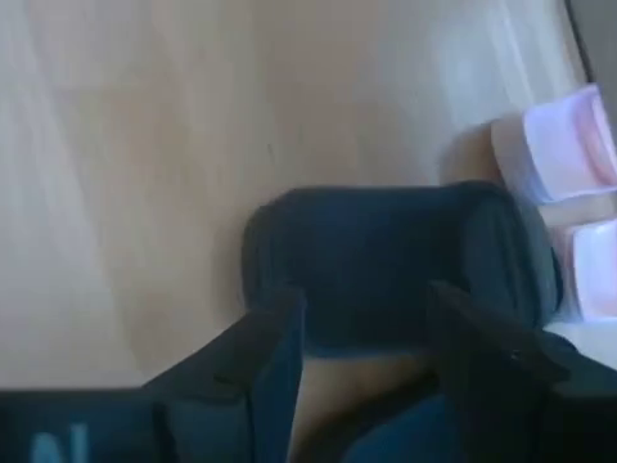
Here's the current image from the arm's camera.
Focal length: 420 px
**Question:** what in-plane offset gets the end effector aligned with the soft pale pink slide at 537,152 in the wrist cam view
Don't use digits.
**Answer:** right five inches, then up zero inches

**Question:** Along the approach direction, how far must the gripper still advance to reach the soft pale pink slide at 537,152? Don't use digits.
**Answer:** eight inches

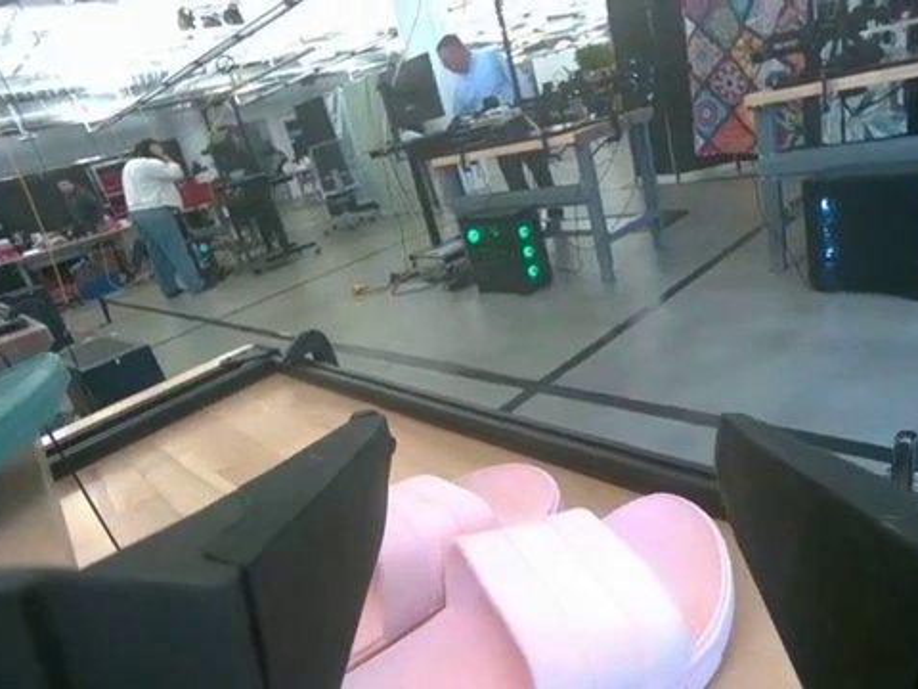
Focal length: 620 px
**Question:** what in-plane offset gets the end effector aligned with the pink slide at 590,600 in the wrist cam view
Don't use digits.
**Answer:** right one inch, then down five inches

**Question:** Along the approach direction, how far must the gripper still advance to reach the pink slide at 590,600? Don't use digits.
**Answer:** four inches

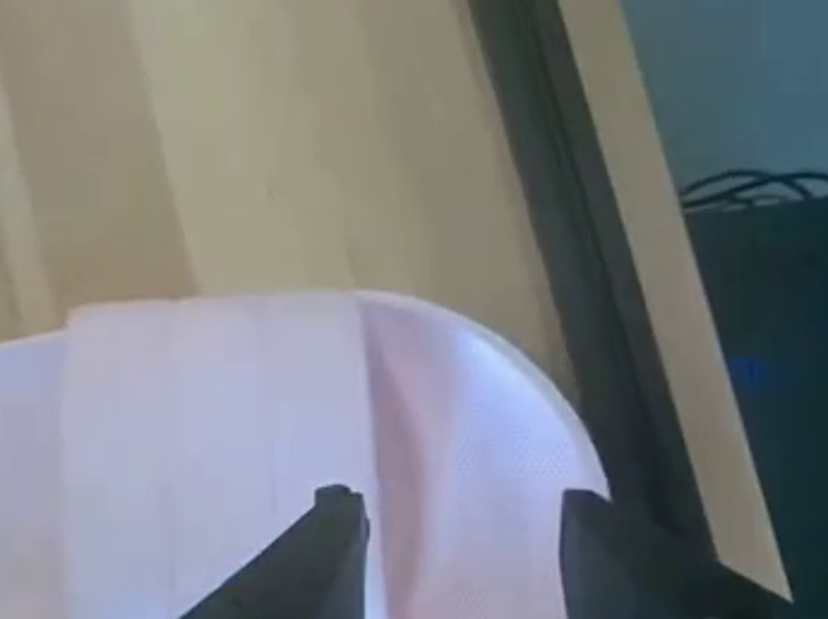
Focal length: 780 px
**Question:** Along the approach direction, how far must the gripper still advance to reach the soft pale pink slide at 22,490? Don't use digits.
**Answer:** four inches

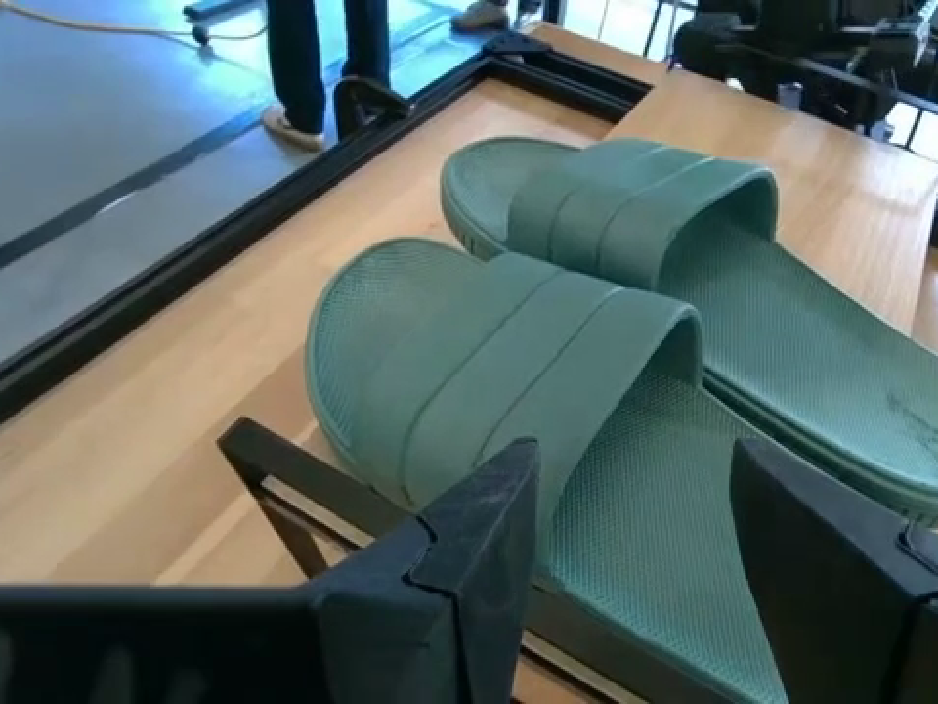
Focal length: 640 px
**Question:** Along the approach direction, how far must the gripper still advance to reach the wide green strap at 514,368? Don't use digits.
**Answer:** three inches

